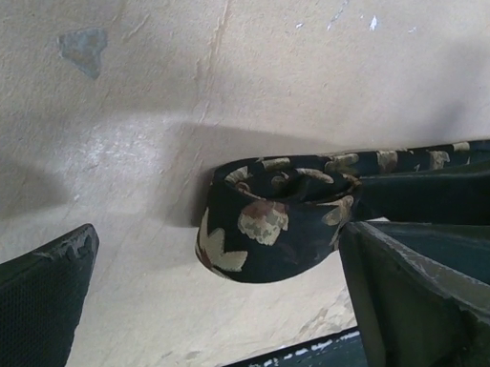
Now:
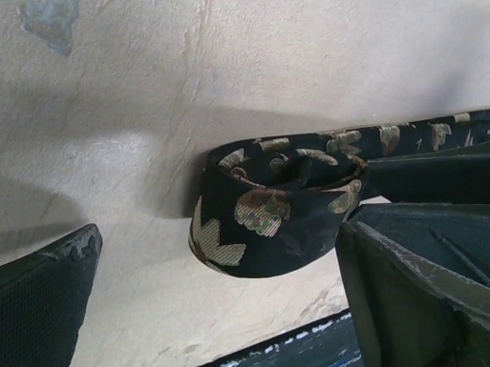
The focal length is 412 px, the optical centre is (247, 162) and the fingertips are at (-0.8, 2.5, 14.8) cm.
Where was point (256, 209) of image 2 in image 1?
[257, 220]
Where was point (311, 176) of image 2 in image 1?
[309, 192]
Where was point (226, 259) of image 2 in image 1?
[230, 265]
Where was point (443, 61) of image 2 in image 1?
[441, 92]
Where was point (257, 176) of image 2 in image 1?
[259, 191]
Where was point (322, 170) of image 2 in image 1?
[319, 187]
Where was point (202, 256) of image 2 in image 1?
[207, 262]
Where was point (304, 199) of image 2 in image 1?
[301, 212]
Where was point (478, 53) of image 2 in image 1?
[476, 86]
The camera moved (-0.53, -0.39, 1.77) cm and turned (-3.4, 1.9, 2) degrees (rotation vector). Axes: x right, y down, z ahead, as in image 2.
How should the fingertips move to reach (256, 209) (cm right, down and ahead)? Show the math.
In image 1: (257, 220)
Lens distortion: small
Corrected for the turn = (257, 220) rotated by (3.4, -1.9, -2) degrees = (245, 195)
Parallax in y = 195 - 209 = -14 px
Pixels from centre = 195 - 162 = 33 px
Depth = (focal length * move down - pixels from centre * move ahead) / parallax = (412 * (-0.39) - 33 * 1.77) / (-14) = (-160.68 - 58.41) / (-14) = -219.09 / (-14) = 15.6 cm
Right of the camera = (x - centre x) * depth / focal length = (256 - 247) * 15.6 / 412 = 0.3 cm
Down from the camera = (y - centre y) * depth / focal length = (209 - 162) * 15.6 / 412 = 1.8 cm
Offset = (right, down, depth) - fingertips = (0.3, 1.8, 15.6) - (-0.8, 2.5, 14.8) = (1.1, -0.7, 0.8) cm
If I closed now, would that point be between the fingertips? maybe
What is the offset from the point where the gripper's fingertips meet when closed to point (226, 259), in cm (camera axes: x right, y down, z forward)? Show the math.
In image 1: (230, 265)
Lens distortion: small
Corrected for the turn = (230, 265) rotated by (3.4, -1.9, -2) degrees = (220, 240)
Parallax in y = 240 - 259 = -19 px
Pixels from centre = 240 - 162 = 78 px
Depth = (focal length * move down - pixels from centre * move ahead) / parallax = (412 * (-0.39) - 78 * 1.77) / (-19) = (-160.68 - 138.06) / (-19) = -298.74 / (-19) = 15.7 cm
Right of the camera = (x - centre x) * depth / focal length = (226 - 247) * 15.7 / 412 = -0.8 cm
Down from the camera = (y - centre y) * depth / focal length = (259 - 162) * 15.7 / 412 = 3.7 cm
Offset = (right, down, depth) - fingertips = (-0.8, 3.7, 15.7) - (-0.8, 2.5, 14.8) = (0.0, 1.2, 0.9) cm
If I closed now, would that point be between the fingertips? maybe
